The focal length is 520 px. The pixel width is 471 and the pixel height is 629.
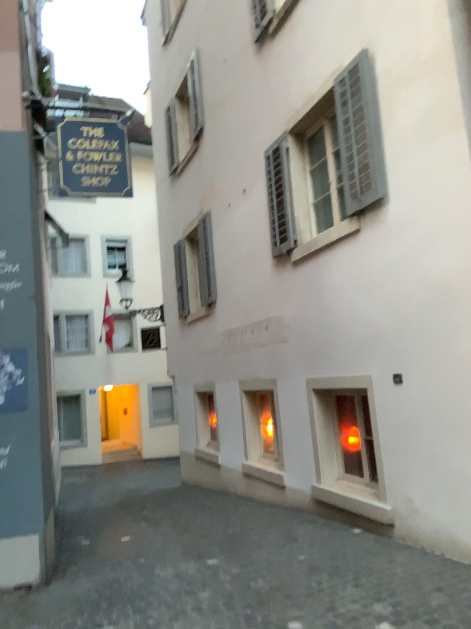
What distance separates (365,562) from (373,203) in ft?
9.74

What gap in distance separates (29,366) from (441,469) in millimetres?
3400

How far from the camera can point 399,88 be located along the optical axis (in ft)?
14.1

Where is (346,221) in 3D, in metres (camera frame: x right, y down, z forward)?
(1.07, -0.83, 4.97)

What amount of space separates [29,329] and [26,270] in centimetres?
51

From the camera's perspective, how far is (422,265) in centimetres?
411

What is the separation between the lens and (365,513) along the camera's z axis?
16.1ft

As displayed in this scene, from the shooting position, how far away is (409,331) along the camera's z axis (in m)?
4.27

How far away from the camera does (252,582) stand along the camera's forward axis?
3.96 meters

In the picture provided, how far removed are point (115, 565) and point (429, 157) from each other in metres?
4.29

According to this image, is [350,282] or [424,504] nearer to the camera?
[424,504]

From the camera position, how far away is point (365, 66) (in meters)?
4.64

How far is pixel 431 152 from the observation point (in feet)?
13.1

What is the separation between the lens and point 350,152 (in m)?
4.85

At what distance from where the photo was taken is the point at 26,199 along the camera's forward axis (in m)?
4.57

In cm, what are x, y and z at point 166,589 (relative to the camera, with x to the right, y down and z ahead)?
(-51, 211, 388)

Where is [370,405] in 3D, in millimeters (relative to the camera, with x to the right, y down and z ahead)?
(1284, 921, 4895)

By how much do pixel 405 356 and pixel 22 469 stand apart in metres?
3.27

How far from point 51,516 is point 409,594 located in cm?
289
